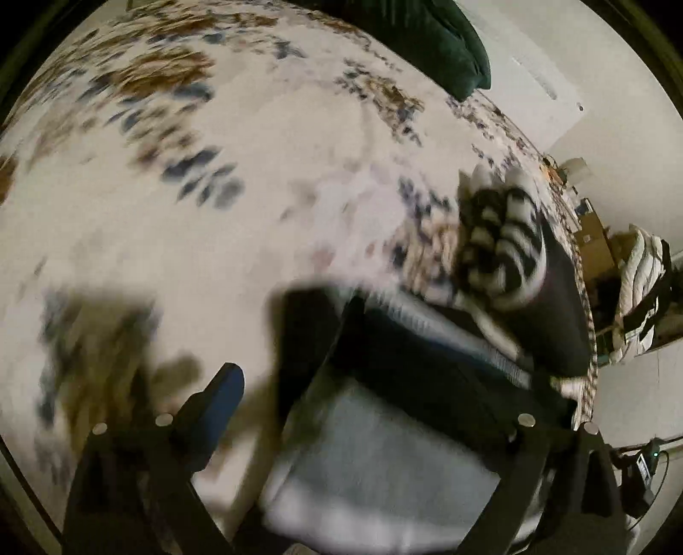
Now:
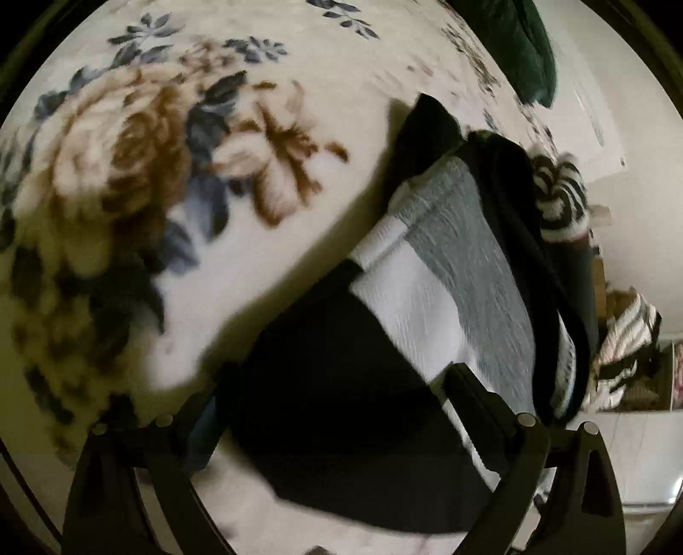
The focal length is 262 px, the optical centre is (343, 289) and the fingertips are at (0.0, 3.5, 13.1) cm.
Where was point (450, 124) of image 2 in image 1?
[327, 311]
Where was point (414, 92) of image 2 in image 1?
[293, 256]
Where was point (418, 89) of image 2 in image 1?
[298, 244]
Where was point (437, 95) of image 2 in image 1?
[323, 234]
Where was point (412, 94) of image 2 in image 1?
[289, 268]
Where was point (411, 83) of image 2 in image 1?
[289, 242]
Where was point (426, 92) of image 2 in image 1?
[308, 245]
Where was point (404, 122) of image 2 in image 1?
[284, 320]
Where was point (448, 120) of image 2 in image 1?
[326, 305]
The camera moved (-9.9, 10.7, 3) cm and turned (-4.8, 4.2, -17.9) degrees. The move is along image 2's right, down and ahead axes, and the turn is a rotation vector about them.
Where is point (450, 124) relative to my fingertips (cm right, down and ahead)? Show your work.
Match in image 1: (327, 311)
Lens distortion: too large to triangulate
Depth by eye: about 13.9 cm
Right of the camera: about 7.2 cm
Down from the camera: about -11.0 cm
From the fingertips = (right, down, depth) - fingertips = (7.2, -11.0, 13.9) - (0.0, 3.5, 13.1) = (7.2, -14.5, 0.8) cm
Between the fingers? no
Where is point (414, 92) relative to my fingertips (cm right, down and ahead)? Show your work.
Match in image 1: (293, 256)
Lens distortion: too large to triangulate
Depth by eye: about 16.0 cm
Right of the camera: about 5.7 cm
Down from the camera: about -15.8 cm
From the fingertips = (right, down, depth) - fingertips = (5.7, -15.8, 16.0) - (0.0, 3.5, 13.1) = (5.7, -19.3, 2.9) cm
Between the fingers? no
